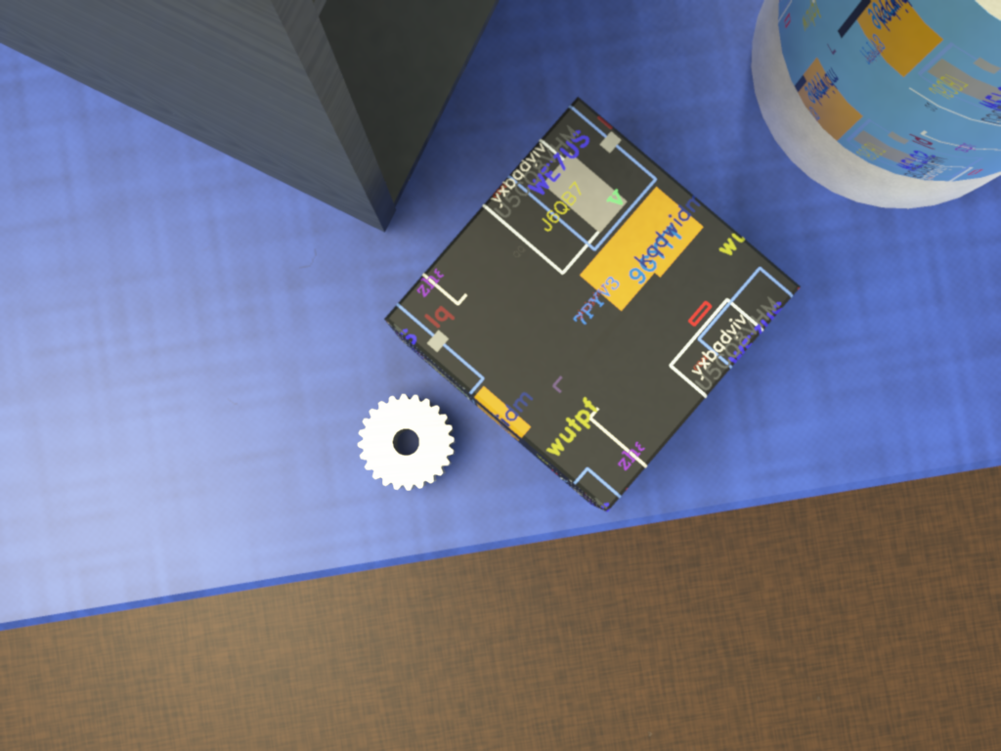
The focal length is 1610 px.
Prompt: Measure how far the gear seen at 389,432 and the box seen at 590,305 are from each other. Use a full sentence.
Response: The gear seen at 389,432 and the box seen at 590,305 are 69 millimeters apart.

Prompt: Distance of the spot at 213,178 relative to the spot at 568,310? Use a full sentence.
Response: As the crow flies, the spot at 568,310 to the spot at 213,178 is 115 millimeters.

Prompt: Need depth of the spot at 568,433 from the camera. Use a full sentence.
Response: From the viewpoint of this photo, the spot at 568,433 is 343 millimeters away.

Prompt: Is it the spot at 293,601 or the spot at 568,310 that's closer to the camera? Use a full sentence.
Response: The nearer to the camera, of the spot at 293,601 and the spot at 568,310, is the spot at 568,310.

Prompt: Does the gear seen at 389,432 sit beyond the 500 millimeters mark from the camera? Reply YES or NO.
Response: NO

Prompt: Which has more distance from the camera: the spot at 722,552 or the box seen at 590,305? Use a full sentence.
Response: Of the box seen at 590,305 and the spot at 722,552, the one sitting further away is the spot at 722,552.

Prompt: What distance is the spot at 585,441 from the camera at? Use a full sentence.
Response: Looking through the camera, the spot at 585,441 is about 343 millimeters away.

